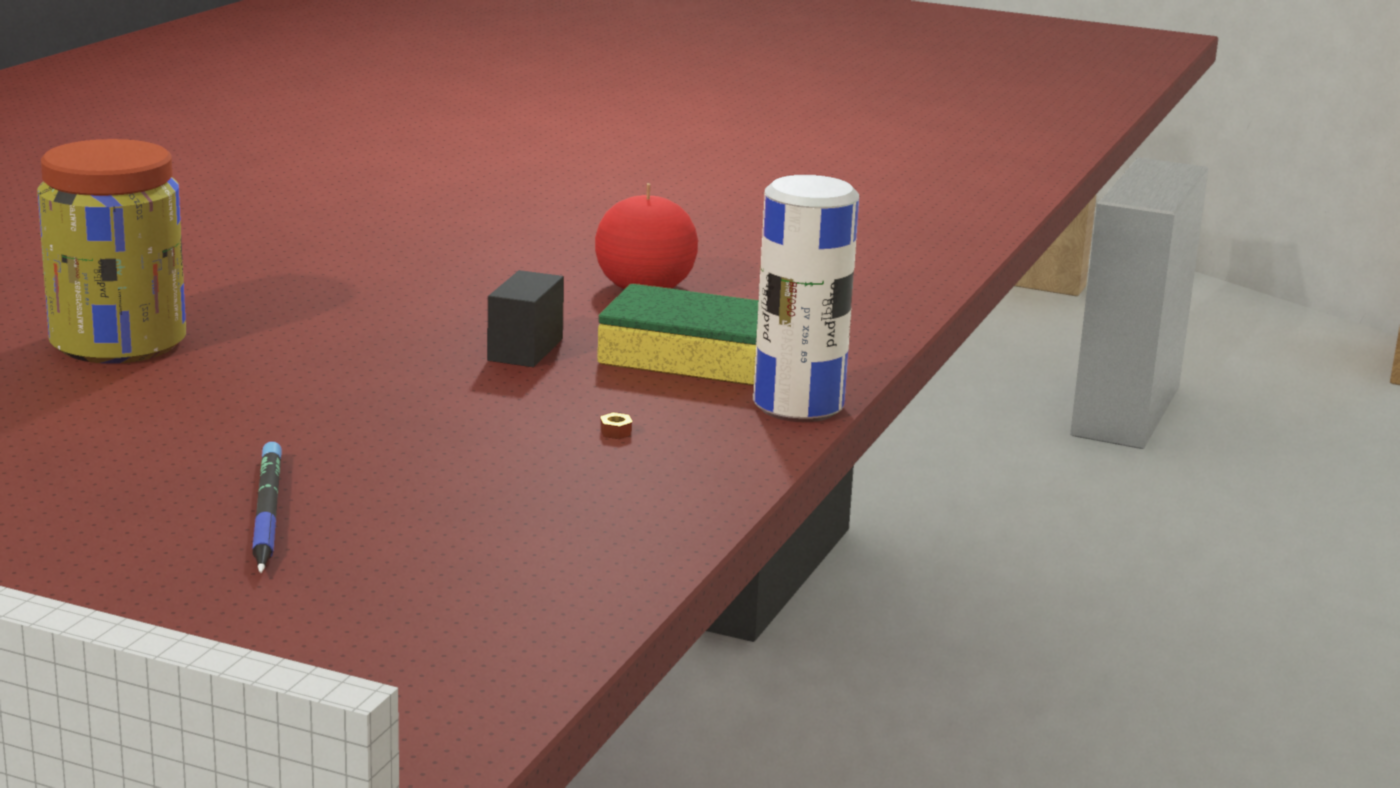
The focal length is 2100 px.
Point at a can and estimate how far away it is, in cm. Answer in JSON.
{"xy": [805, 297], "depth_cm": 117.5}
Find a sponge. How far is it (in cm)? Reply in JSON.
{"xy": [680, 334], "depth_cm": 125.6}
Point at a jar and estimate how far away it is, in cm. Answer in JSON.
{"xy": [111, 250], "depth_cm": 121.7}
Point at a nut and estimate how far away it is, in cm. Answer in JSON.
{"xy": [616, 426], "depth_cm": 116.9}
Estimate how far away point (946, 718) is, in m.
2.720
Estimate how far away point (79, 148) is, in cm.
124.5
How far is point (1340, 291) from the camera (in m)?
4.272
